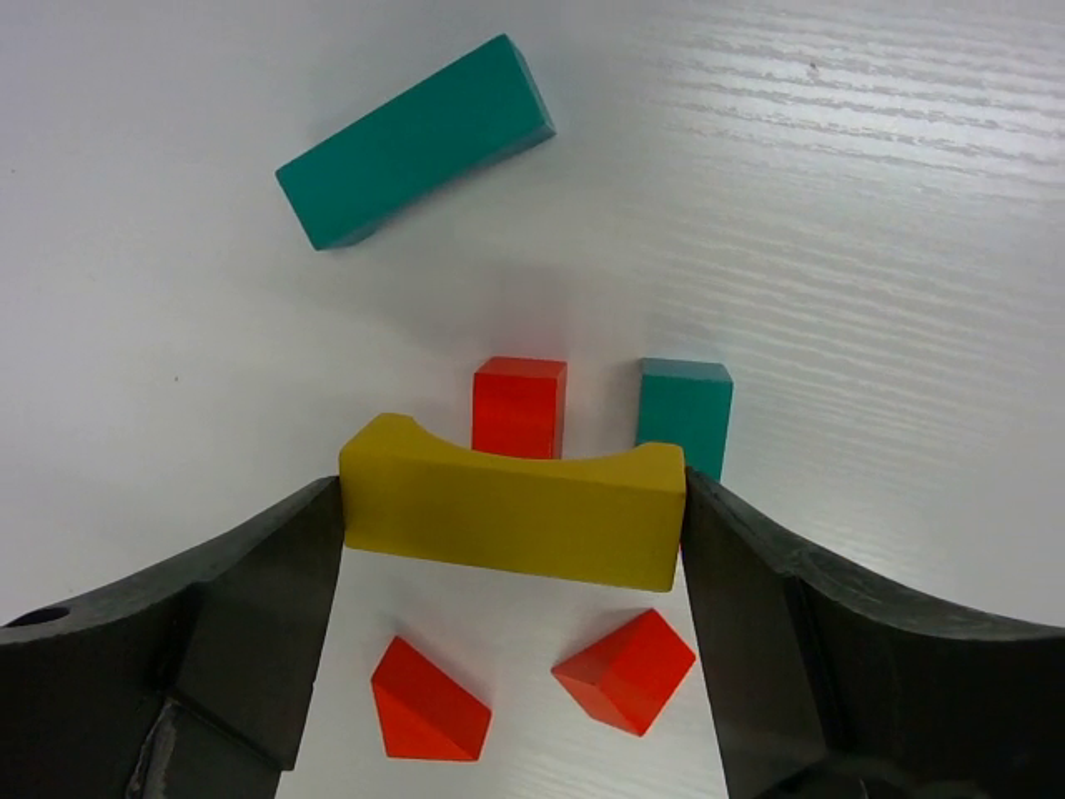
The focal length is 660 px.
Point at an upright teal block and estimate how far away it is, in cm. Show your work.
Location: (684, 413)
Edges: (638, 414), (728, 423)
Size in the image = sqrt((728 - 638)^2 + (423 - 414)^2) = 90 px
Real size ≈ 2.5 cm
Depth = focal length * real size / size in the image = 660 * 2.5 / 90 = 18.3 cm
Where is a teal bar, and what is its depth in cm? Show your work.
Location: (416, 142)
Edges: (295, 211), (533, 81)
Size in the image = sqrt((533 - 295)^2 + (211 - 81)^2) = 271 px
Real size ≈ 7.5 cm
Depth = focal length * real size / size in the image = 660 * 7.5 / 271 = 18.3 cm
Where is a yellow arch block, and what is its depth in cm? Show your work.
Location: (513, 508)
Edges: (340, 475), (680, 520)
Size in the image = sqrt((680 - 340)^2 + (520 - 475)^2) = 343 px
Real size ≈ 7.5 cm
Depth = focal length * real size / size in the image = 660 * 7.5 / 343 = 14.4 cm
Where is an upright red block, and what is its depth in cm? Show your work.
Location: (520, 405)
Edges: (473, 403), (562, 410)
Size in the image = sqrt((562 - 473)^2 + (410 - 403)^2) = 89 px
Real size ≈ 2.6 cm
Depth = focal length * real size / size in the image = 660 * 2.6 / 89 = 19.3 cm
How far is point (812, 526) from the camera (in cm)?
21.4
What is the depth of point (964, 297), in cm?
18.8
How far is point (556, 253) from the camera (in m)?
0.20
